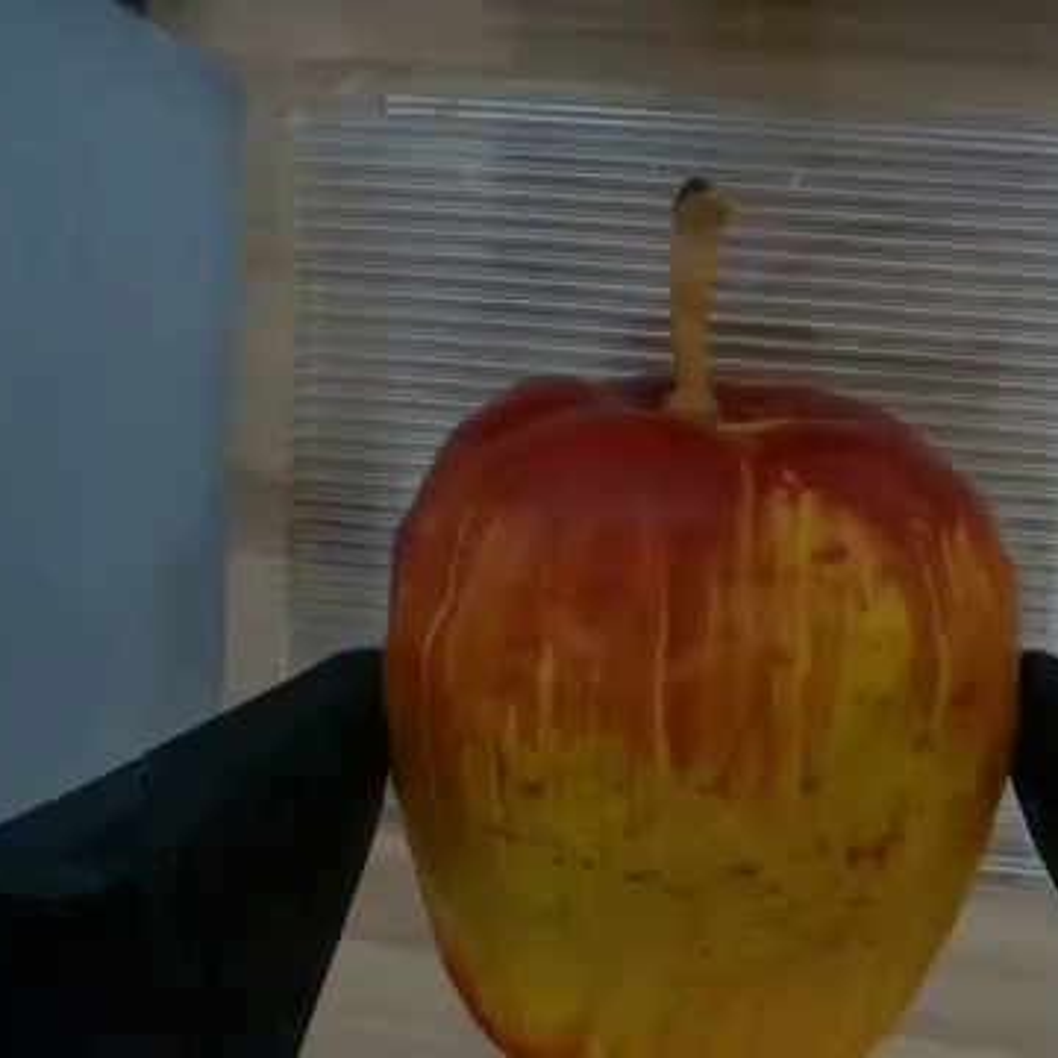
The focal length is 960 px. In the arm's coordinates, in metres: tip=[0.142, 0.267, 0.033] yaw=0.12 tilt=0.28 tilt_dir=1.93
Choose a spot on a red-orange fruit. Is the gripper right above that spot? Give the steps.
Red-orange fruit: pixel (697, 747)
Where the gripper would land: (716, 703)
Error right in the image ~ -0.002 m
Error up in the image ~ 0.003 m
Image right, in the arm's axes = (cos(yaw), sin(yaw)) = (cos(0.12), sin(0.12)) = (0.993, 0.120)
Image up, in the arm's axes = (-sin(yaw), cos(yaw)) = (-0.120, 0.993)
Move = error right * image right + error up * image up = -0.002 * (0.993, 0.120) + 0.003 * (-0.120, 0.993) = (-0.002, 0.003) m
New position = tip + move = (0.142, 0.267) + (-0.002, 0.003) = (0.140, 0.270) m
Length of the move = sqrt((-0.002)**2 + 0.003**2) = 0.004 m
Lined up (within 0.02 m)? 0.004 < 0.02, so yes
